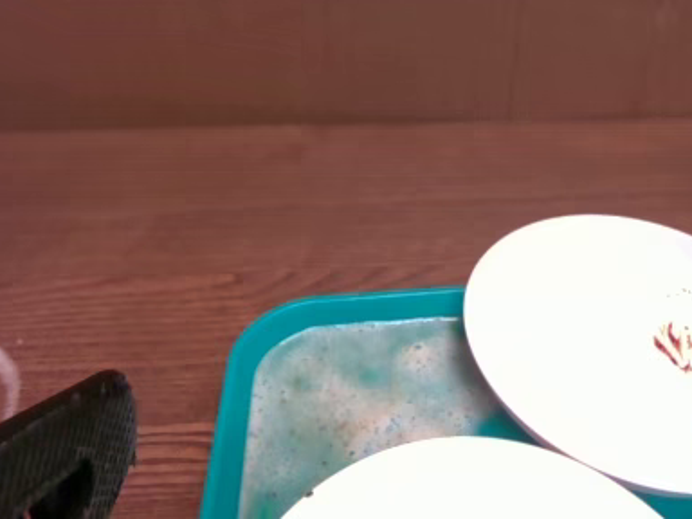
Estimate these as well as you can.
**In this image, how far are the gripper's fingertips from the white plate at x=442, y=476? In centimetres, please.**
13 cm

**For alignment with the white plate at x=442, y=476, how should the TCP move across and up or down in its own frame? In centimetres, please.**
right 1 cm, down 11 cm

